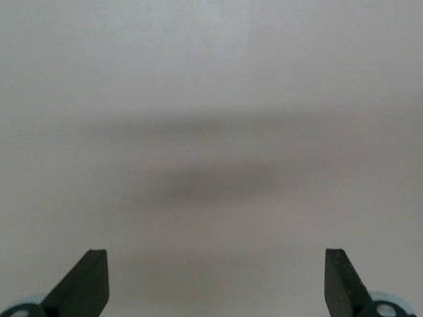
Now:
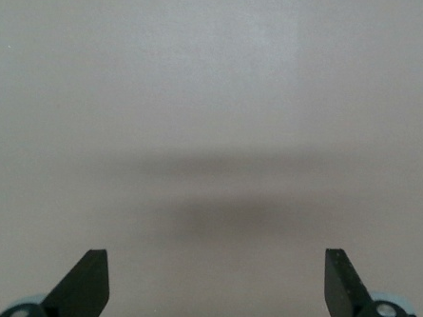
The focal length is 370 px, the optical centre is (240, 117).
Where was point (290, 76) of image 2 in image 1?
[243, 53]
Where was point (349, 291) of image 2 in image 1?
on the gripper
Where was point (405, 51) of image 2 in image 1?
[353, 28]
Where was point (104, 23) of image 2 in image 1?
[54, 1]
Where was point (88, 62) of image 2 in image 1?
[40, 41]
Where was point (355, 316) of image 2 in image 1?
on the gripper
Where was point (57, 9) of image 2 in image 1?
out of view
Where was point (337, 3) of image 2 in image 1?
out of view
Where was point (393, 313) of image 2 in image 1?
on the gripper
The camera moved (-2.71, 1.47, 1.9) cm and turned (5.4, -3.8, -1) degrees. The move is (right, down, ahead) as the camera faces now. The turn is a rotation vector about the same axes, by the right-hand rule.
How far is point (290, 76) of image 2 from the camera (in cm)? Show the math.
Match in image 1: (243, 53)
Lens distortion: small
With the camera's turn undone = (243, 53) rotated by (-5.4, 3.8, 1) degrees = (268, 89)
Parallax in x = 268 − 290 = -22 px
Pixels from centre = 268 − 240 = 28 px
Depth = (focal length × move right − pixels from centre × move ahead) ÷ parallax = (370 × (-2.71) − 28 × 1.9) ÷ (-22) = (-1002.7 − 53.2) ÷ (-22) = -1055.9 ÷ (-22) = 48.0 cm
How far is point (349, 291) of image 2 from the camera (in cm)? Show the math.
Match in image 1: it moves with the camera, so can't triangulate
Depth by eye ≈ 11.6 cm
